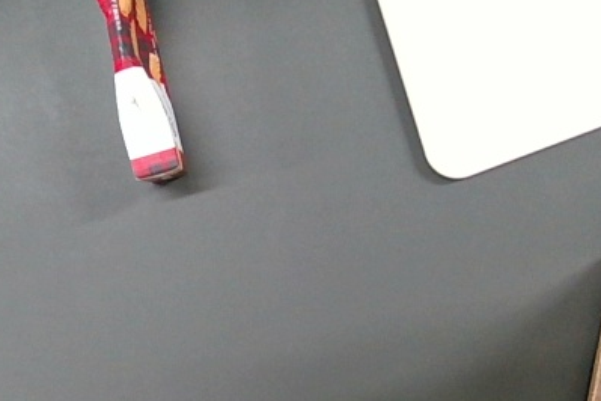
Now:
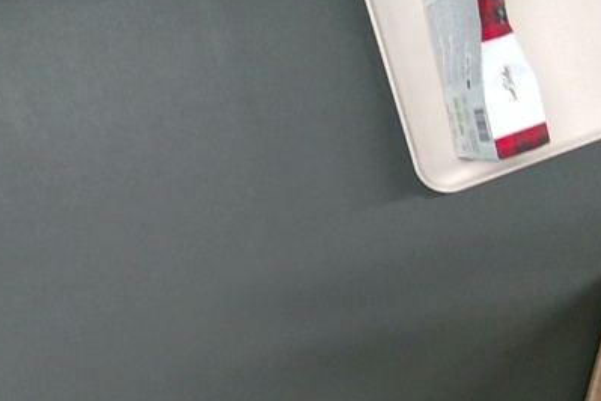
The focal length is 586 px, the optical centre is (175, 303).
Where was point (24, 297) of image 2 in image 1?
[49, 281]
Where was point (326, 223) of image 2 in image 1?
[342, 208]
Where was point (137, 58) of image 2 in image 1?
[167, 50]
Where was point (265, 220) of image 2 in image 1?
[285, 205]
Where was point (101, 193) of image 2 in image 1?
[128, 178]
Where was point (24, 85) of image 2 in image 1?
[58, 74]
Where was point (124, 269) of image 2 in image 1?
[148, 252]
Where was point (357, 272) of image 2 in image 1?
[372, 255]
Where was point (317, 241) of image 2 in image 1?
[334, 226]
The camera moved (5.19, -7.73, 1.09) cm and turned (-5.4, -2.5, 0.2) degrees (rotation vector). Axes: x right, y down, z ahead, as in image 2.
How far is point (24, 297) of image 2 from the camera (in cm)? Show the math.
In image 1: (49, 281)
Lens distortion: small
With the camera's turn undone = (49, 281) rotated by (5.4, 2.5, -0.2) degrees = (74, 226)
Parallax in y = 226 - 297 = -71 px
Pixels from centre = 226 - 303 = -77 px
Depth = (focal length · move down - pixels from centre · move ahead) / parallax = (586 · (-7.73) - (-77) · 1.09) / (-71) = (-4529.78 - (-83.93)) / (-71) = -4445.85 / (-71) = 62.6 cm
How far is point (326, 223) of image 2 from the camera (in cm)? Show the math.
In image 1: (342, 208)
Lens distortion: small
With the camera's turn undone = (342, 208) rotated by (5.4, 2.5, -0.2) degrees = (373, 148)
Parallax in y = 148 - 223 = -75 px
Pixels from centre = 148 - 303 = -155 px
Depth = (focal length · move down - pixels from centre · move ahead) / parallax = (586 · (-7.73) - (-155) · 1.09) / (-75) = (-4529.78 - (-168.95)) / (-75) = -4360.83 / (-75) = 58.1 cm
